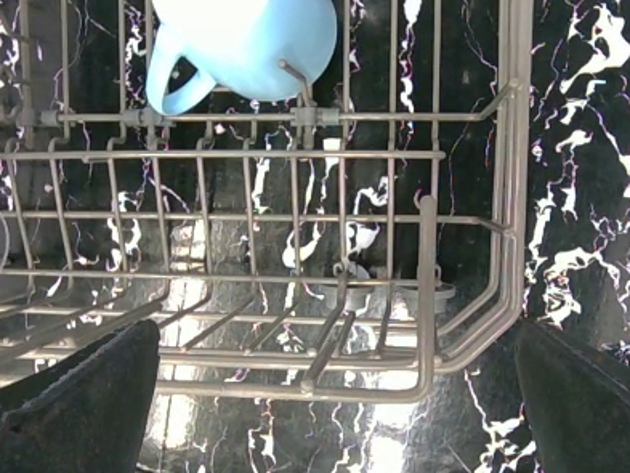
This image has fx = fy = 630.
- Gripper to the right of the handle?
- Yes
- The handle is the goal: which vertical direction on screen gets the mug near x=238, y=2 there?
- Down
- is the mug right of the gripper?
- No
